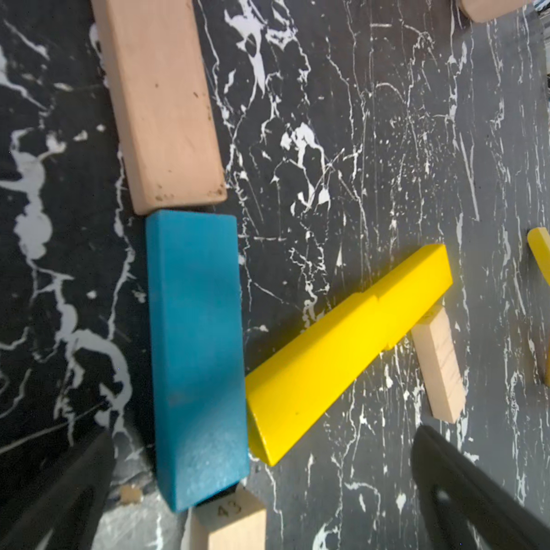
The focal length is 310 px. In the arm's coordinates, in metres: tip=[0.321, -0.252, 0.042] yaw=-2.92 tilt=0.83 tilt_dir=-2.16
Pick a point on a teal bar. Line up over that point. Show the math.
Teal bar: at (196, 357)
Going straight down, the gripper lands at: (234, 424)
Error right in the picture ~ -0.014 m
Error up in the picture ~ 0.023 m
Picture right, in the arm's axes = (cos(yaw), sin(yaw)) = (cos(-2.92), sin(-2.92)) = (-0.976, -0.220)
Picture up, in the arm's axes = (-sin(yaw), cos(yaw)) = (0.220, -0.976)
Move = error right * picture right + error up * picture up = -0.014 * (-0.976, -0.220) + 0.023 * (0.220, -0.976) = (0.019, -0.019) m
New position = tip + move = (0.321, -0.252) + (0.019, -0.019) = (0.340, -0.271) m
Length of the move = sqrt(0.019**2 + (-0.019)**2) = 0.027 m
Lined up before the move (within 0.02 m)? 0.027 >= 0.02, so no
